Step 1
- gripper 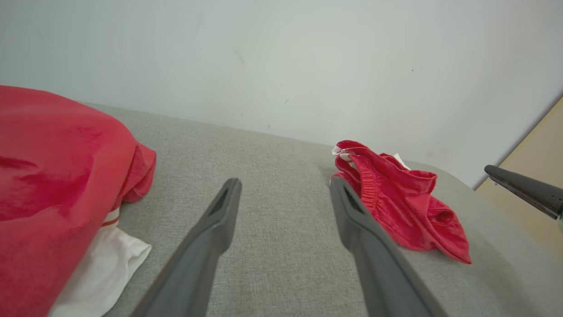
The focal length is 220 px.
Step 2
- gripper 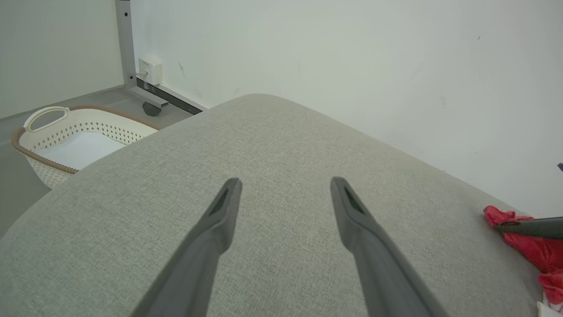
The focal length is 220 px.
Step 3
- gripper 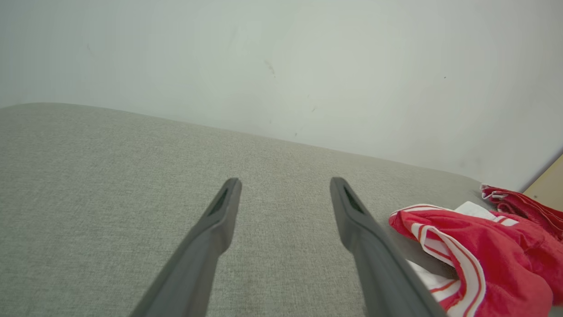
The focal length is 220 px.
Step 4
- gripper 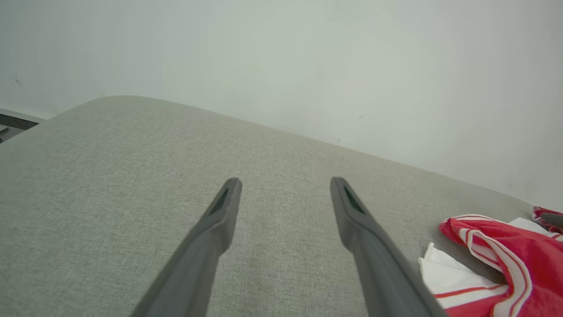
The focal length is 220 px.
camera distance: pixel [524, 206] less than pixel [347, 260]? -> no
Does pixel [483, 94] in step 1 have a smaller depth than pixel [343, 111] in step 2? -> no
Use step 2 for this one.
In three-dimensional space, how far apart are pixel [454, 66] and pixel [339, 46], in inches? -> 12 inches
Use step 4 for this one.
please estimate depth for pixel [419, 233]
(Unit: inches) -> 11 inches
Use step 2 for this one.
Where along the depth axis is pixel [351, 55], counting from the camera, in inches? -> 25 inches
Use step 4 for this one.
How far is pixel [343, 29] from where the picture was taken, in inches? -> 22 inches
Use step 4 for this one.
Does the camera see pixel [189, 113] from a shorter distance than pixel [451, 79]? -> yes
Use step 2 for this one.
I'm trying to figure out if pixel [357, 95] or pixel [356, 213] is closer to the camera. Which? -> pixel [356, 213]
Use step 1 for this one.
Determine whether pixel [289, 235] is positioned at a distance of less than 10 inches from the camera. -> yes
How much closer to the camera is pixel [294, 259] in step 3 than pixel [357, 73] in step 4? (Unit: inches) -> 17 inches
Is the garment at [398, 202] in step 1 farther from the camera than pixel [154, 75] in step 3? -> no
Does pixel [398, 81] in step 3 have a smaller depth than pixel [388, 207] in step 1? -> no
